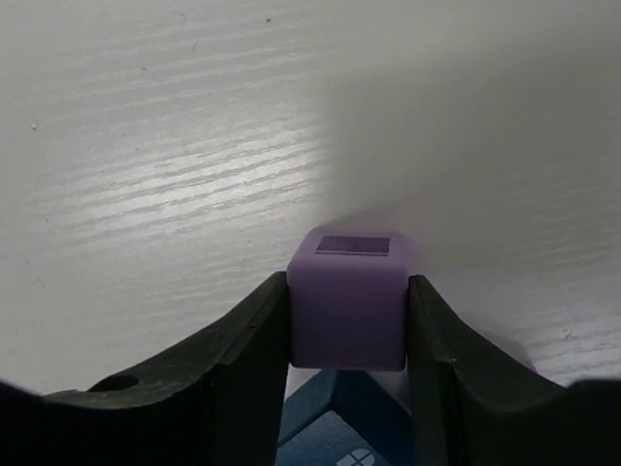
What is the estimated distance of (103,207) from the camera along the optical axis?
0.171m

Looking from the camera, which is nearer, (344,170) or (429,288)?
(429,288)

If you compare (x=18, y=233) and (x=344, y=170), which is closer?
(x=344, y=170)

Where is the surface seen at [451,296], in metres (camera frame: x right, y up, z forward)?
(0.043, -0.019, 0.159)

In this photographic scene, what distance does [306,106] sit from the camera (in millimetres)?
152

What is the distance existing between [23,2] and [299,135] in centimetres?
8.6

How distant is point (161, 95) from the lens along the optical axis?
0.158 meters

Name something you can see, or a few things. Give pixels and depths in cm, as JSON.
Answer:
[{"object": "light purple block", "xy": [350, 289], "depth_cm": 13.3}]

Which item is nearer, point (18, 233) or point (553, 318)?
point (553, 318)

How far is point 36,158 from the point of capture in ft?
0.560

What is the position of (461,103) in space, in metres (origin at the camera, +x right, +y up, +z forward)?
(0.041, 0.036, 0.143)

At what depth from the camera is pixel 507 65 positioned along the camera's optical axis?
138mm

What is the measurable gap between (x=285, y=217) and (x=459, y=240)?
0.052 metres

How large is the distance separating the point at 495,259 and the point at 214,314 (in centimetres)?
8.9

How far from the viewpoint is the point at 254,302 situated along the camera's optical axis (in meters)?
0.120

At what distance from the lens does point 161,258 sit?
0.173m

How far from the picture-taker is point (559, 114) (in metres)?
0.139

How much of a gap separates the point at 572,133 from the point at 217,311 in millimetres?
119
